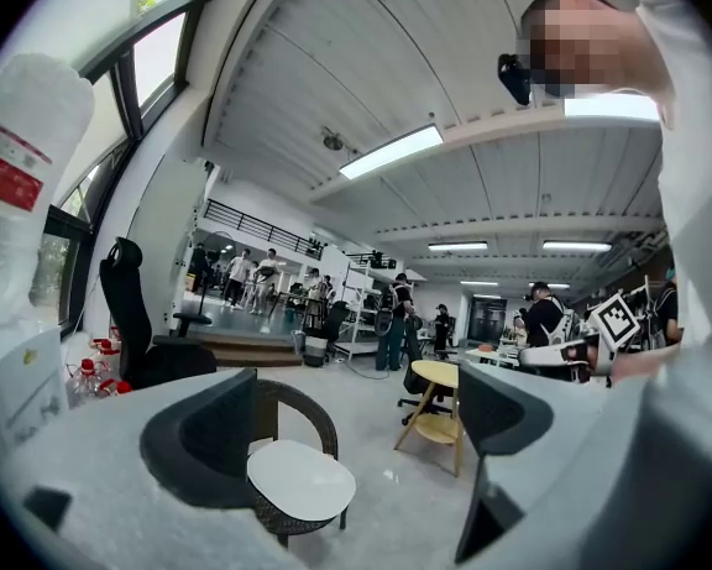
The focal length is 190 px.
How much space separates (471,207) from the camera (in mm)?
2603

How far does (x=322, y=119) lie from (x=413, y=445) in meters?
3.311

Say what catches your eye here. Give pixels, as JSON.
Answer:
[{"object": "distant cushion", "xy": [298, 482]}]

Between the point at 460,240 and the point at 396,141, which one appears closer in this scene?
the point at 396,141

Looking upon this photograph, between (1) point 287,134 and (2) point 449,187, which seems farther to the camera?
(2) point 449,187

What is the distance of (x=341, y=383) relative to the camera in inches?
93.57

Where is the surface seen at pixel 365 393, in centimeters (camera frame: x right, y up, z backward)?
(10.9, -138.5, -218.8)

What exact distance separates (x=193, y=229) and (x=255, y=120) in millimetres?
1494

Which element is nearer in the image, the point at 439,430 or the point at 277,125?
the point at 439,430

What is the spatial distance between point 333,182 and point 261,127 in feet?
4.216

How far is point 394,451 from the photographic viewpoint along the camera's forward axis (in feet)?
3.846

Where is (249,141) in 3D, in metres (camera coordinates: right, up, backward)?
(-1.526, 2.003, -2.028)

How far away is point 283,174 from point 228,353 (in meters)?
2.877

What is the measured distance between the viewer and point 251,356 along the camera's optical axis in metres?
2.287

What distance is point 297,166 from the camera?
99.85 inches

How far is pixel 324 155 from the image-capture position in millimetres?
2211

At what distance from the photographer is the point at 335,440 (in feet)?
2.204

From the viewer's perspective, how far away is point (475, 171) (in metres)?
1.866
